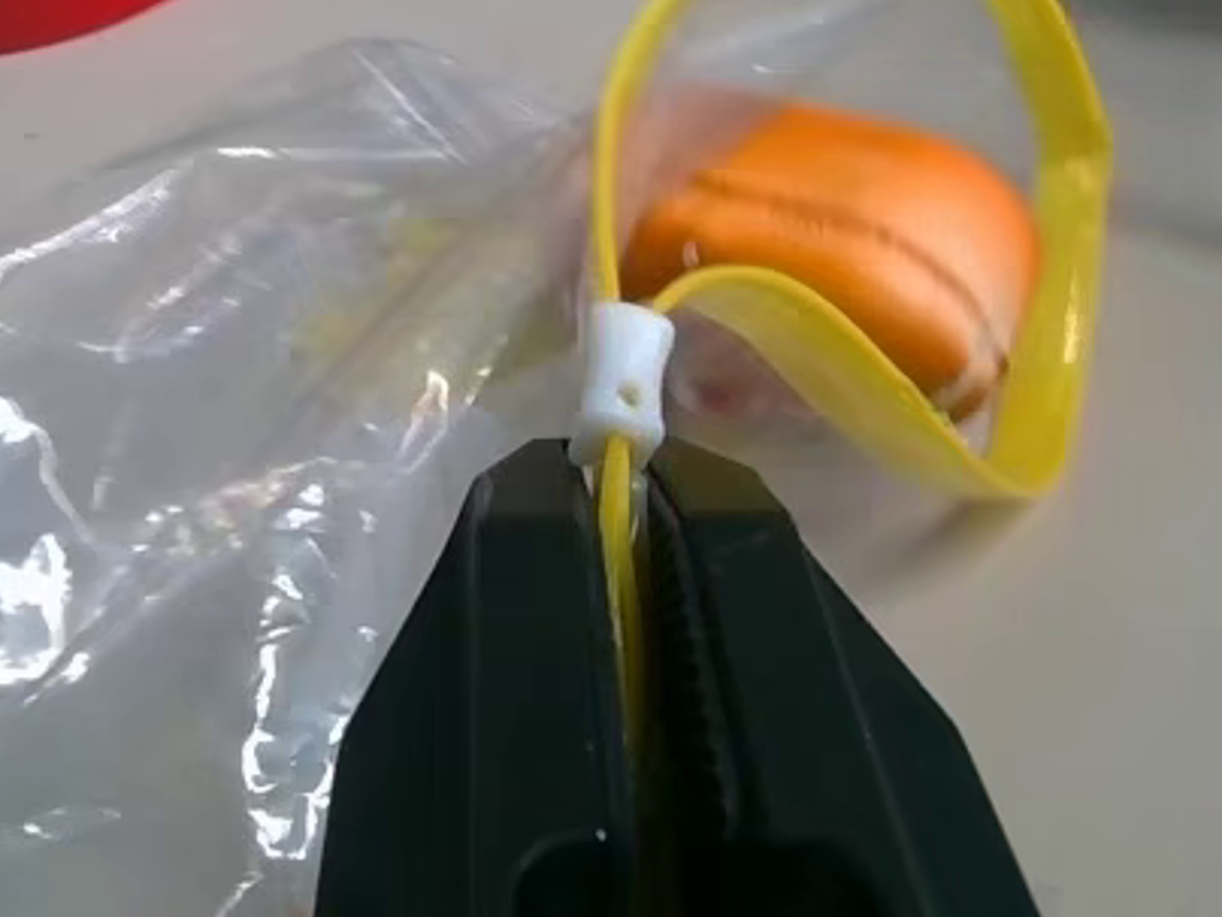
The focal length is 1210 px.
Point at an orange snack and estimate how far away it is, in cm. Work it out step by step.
Pixel: (869, 210)
Endpoints: (691, 182), (1022, 305)
Size in the image = √((1022 - 691)² + (305 - 182)²) = 353 px
Actual size ≈ 4.6 cm
Distance = focal length · actual size / size in the image = 1210 · 4.6 / 353 = 15.8 cm
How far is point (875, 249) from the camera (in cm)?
15.1
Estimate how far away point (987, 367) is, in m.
0.15
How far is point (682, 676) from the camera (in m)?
0.07
